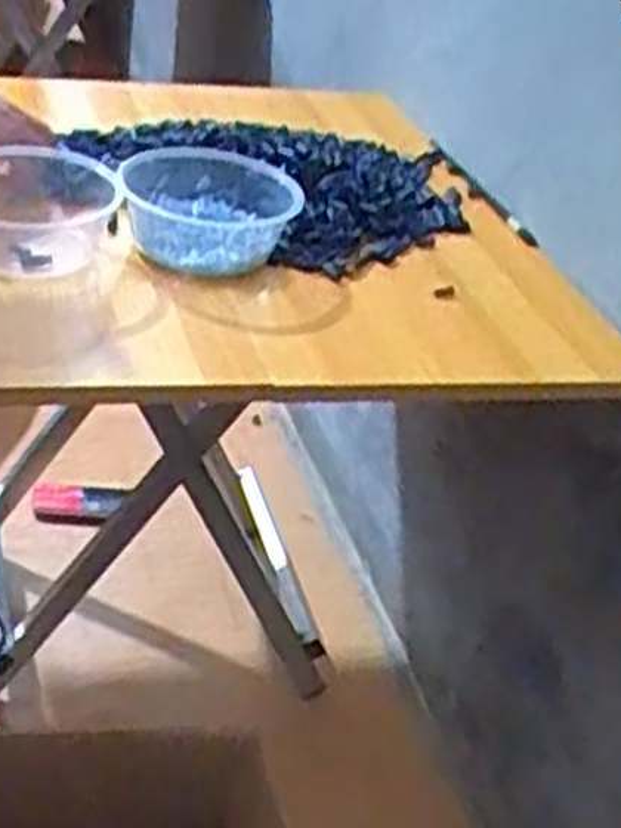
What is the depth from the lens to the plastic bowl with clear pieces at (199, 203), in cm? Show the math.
Edge pixels: (125, 207), (304, 207)
Real span parallel to the image plane: about 14.6 cm
Span in the image = 304 - 125 = 179 px
Focal length: about 1160 px
Depth = focal length * real span / span in the image = 1160 * 14.6 / 179 = 94.6 cm
